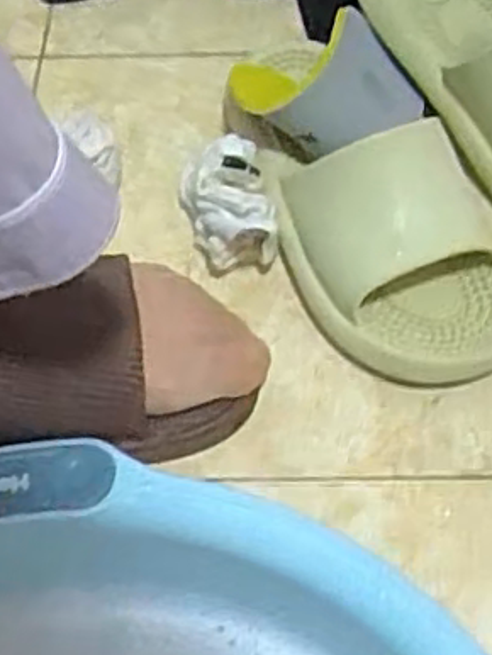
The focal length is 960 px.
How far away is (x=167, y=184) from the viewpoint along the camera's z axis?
61.0cm

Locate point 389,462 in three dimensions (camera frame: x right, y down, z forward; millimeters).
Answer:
(74, 70, 495)

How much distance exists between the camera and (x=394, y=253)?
485mm

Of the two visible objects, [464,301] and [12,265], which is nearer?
[12,265]

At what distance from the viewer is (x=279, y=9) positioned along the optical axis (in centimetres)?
66.9

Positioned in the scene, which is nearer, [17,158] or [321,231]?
[17,158]

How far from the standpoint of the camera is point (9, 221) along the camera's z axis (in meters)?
0.325

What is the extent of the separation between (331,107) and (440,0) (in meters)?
0.141

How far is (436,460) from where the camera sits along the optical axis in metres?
0.495

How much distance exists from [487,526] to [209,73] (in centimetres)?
35.0

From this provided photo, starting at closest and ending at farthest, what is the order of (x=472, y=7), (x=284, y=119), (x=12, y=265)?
(x=12, y=265) < (x=284, y=119) < (x=472, y=7)

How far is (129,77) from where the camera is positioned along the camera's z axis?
0.660 meters

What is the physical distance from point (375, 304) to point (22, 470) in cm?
23.2

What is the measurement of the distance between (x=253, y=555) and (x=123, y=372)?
0.485 feet

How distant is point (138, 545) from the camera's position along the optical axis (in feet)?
1.180

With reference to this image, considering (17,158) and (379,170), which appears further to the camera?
(379,170)

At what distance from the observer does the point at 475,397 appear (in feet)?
1.664

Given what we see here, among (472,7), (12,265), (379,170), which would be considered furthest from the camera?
(472,7)

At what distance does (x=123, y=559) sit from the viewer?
1.209 feet

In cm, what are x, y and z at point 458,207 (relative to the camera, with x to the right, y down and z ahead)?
(10.7, -6.0, 47.5)

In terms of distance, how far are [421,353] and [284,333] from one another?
0.080m

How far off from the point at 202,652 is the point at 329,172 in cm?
24.0

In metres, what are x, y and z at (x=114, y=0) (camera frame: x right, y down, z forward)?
(-0.094, -0.234, 0.688)
